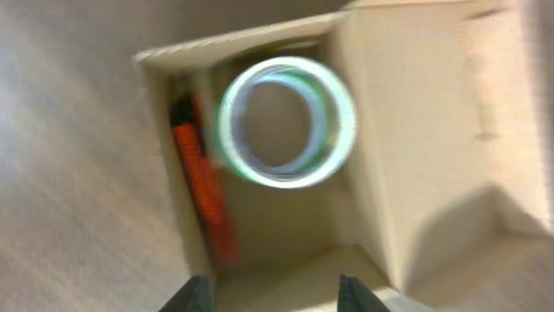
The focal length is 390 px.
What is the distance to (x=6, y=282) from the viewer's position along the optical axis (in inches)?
14.07

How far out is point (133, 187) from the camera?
355 millimetres

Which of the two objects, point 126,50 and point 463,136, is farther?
point 126,50

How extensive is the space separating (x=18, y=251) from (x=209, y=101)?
0.22 m

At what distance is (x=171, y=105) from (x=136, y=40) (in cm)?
6.9

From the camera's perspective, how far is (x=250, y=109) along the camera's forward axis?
1.163 ft

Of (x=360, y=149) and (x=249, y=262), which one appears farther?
(x=249, y=262)

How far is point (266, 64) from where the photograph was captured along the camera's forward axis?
10.73 inches

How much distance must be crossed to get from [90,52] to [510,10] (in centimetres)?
34.5

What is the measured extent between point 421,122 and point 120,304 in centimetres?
30.9

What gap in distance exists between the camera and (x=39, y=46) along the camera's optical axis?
1.115 feet

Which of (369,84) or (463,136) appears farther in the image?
(463,136)

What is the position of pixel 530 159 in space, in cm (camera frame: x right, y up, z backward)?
(19.8, -0.3, -30.6)

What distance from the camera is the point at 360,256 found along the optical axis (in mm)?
344

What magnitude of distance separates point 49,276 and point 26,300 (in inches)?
1.24

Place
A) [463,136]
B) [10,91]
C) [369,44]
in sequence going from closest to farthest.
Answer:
[369,44] < [463,136] < [10,91]

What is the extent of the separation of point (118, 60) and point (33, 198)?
0.479 feet

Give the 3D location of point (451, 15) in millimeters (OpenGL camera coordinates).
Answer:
(140, 113, -312)

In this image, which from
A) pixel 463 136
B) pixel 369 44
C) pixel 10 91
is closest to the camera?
pixel 369 44

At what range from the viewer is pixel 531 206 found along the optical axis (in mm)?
311

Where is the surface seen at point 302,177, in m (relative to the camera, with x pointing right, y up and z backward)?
(0.019, -0.016, -0.287)

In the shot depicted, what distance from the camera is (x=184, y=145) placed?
1.084 ft

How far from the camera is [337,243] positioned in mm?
370
